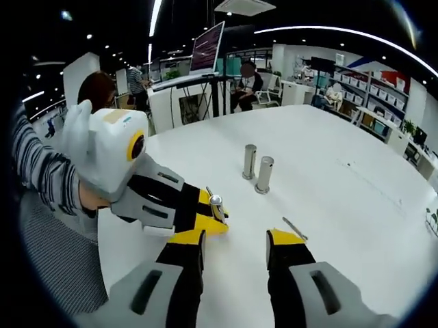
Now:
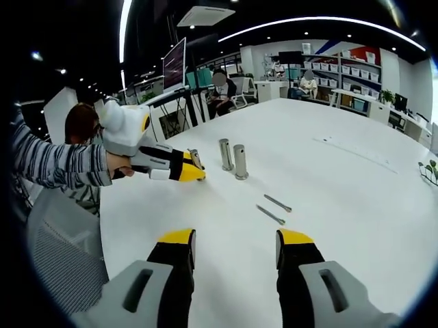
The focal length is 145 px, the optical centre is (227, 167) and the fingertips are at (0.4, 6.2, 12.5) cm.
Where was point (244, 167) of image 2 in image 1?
[267, 181]
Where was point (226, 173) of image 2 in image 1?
[245, 181]
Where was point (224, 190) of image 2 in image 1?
[241, 201]
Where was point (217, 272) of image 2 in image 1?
[222, 281]
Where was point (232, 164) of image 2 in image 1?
[253, 173]
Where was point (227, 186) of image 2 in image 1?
[244, 198]
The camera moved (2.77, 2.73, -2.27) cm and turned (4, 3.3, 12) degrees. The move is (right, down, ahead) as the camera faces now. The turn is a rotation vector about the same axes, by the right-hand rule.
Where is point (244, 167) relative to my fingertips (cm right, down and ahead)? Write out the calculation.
In image 1: (267, 181)
Lens distortion: small
Corrected for the turn = (267, 181) rotated by (-4, -3.3, -12) degrees = (262, 183)
Shift in x = 262 - 244 = 18 px
Pixels from centre = 262 - 227 = 35 px
Depth = (focal length × move right - pixels from centre × move ahead) / shift = (145 × 2.77 - 35 × (-2.27)) / 18 = (401.65 - (-79.45)) / 18 = 481.1 / 18 = 26.7 cm
Right of the camera = (x - centre x) × depth / focal length = (244 - 227) × 26.7 / 145 = 3.1 cm
Down from the camera = (y - centre y) × depth / focal length = (167 - 167) × 26.7 / 145 = 0.0 cm
Offset = (right, down, depth) - fingertips = (3.1, 0.0, 26.7) - (0.4, 6.2, 12.5) = (2.7, -6.2, 14.2) cm
Between the fingers? no
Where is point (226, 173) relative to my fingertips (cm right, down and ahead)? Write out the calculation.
In image 1: (245, 181)
Lens distortion: small
Corrected for the turn = (245, 181) rotated by (-4, -3.3, -12) degrees = (240, 188)
Shift in y = 188 - 173 = 15 px
Pixels from centre = 188 - 167 = 21 px
Depth = (focal length × move down - pixels from centre × move ahead) / shift = (145 × 2.73 - 21 × (-2.27)) / 15 = (395.85 - (-47.67)) / 15 = 443.52 / 15 = 29.6 cm
Right of the camera = (x - centre x) × depth / focal length = (226 - 227) × 29.6 / 145 = -0.2 cm
Down from the camera = (y - centre y) × depth / focal length = (173 - 167) × 29.6 / 145 = 1.2 cm
Offset = (right, down, depth) - fingertips = (-0.2, 1.2, 29.6) - (0.4, 6.2, 12.5) = (-0.6, -5.0, 17.1) cm
Between the fingers? no
